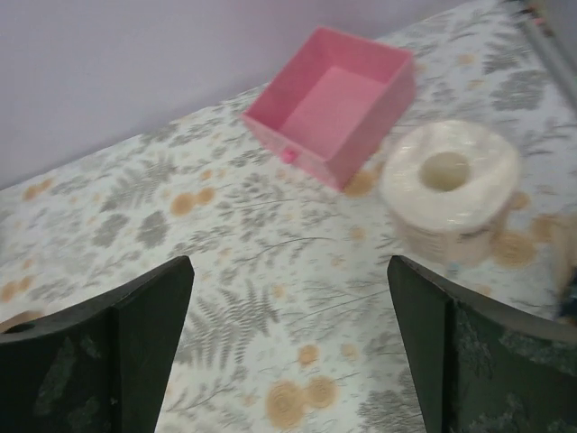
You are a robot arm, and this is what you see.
Let me know the depth of the surface at (352,227).
(A) 42.0cm
(B) 22.8cm
A
What depth would a depth sensor at the camera report for the surface at (362,170)?
(A) 44.3cm
(B) 25.8cm
(C) 131.2cm
(D) 76.3cm
A
The surface at (356,353) is how far from the camera?
(A) 8.5cm
(B) 17.5cm
(C) 4.1cm
(D) 36.4cm
D
